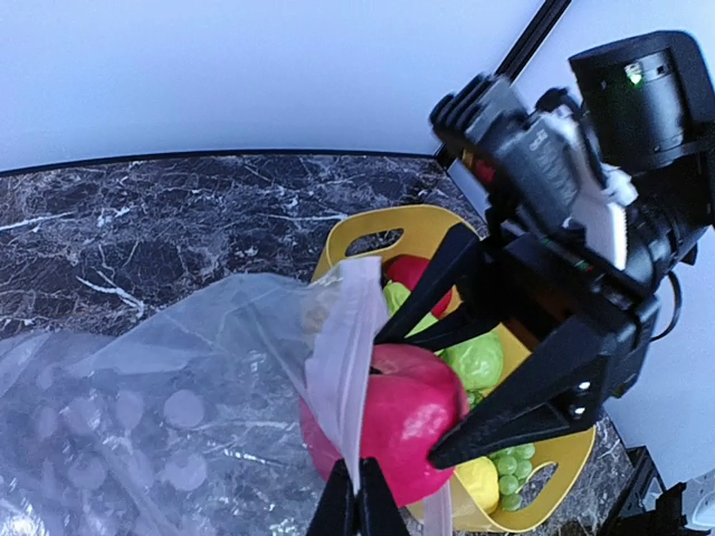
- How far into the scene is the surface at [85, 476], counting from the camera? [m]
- 0.198 meters
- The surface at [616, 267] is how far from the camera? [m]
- 0.124 meters
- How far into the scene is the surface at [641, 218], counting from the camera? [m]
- 0.142 meters
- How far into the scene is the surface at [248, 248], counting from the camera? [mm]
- 424 millimeters
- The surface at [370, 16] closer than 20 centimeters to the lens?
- No
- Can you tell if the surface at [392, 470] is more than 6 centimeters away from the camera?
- Yes
